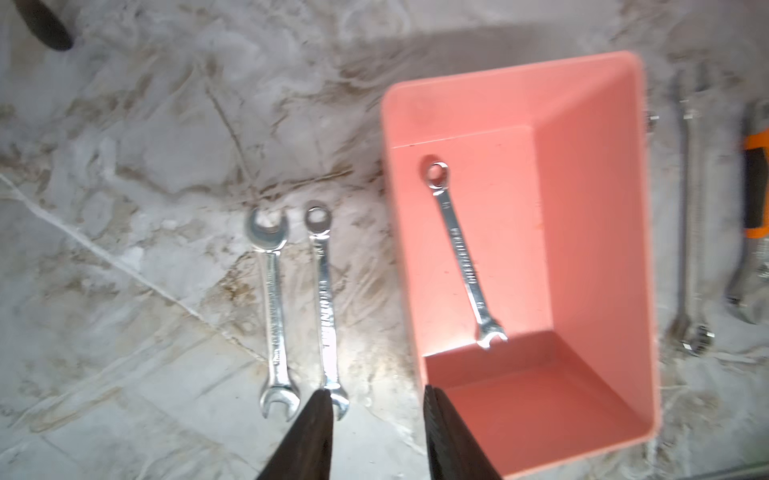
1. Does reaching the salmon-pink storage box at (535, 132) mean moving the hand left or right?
right
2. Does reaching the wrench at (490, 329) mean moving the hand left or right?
right
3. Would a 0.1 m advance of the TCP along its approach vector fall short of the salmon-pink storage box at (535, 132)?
Yes
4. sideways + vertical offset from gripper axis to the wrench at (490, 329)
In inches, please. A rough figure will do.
right 4, down 3
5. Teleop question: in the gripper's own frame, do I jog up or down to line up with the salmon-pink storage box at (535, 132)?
up
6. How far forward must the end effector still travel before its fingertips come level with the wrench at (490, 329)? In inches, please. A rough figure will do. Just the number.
5
